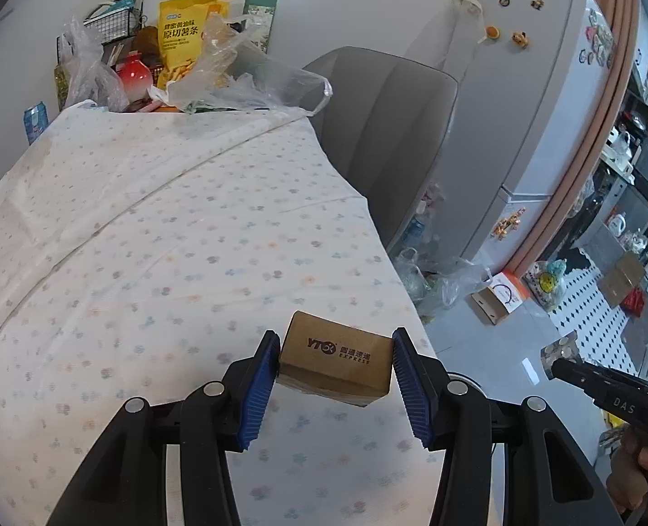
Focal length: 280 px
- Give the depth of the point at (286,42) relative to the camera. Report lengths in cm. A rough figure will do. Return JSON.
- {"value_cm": 71}
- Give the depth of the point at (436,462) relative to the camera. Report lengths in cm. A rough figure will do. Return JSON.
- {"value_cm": 13}
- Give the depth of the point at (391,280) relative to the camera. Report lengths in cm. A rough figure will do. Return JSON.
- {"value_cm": 23}
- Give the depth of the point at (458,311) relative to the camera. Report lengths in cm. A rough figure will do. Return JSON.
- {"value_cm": 116}
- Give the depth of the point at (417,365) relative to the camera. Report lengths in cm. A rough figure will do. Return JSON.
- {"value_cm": 9}
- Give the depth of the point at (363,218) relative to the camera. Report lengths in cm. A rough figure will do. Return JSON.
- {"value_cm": 29}
